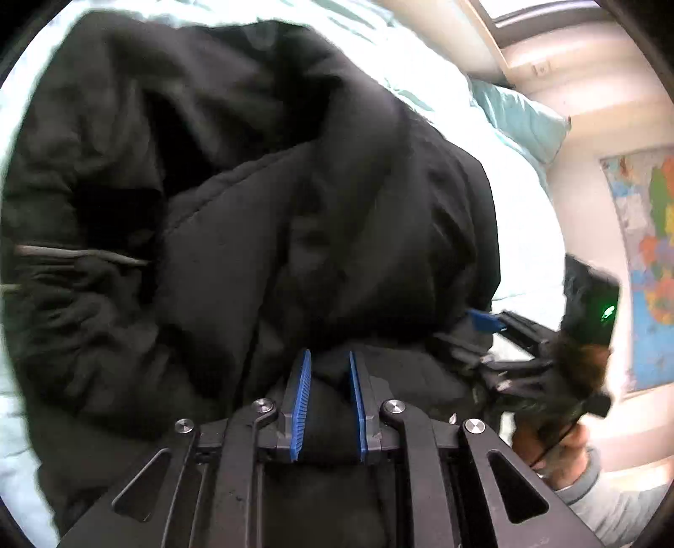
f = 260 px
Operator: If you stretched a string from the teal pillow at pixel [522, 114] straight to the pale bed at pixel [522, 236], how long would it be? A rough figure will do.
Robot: That's roughly 438 mm.
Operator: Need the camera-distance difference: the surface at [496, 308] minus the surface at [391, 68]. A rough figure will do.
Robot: Roughly 118 mm.
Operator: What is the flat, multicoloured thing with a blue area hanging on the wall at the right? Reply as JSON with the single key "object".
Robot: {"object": "map"}
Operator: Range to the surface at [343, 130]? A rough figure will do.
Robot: Looks like 102 mm.
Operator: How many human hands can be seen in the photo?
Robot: Just one
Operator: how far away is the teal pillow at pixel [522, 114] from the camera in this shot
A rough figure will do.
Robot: Close to 509 mm.
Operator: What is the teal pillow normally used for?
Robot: It is used to support a person's head while they sleep or rest.
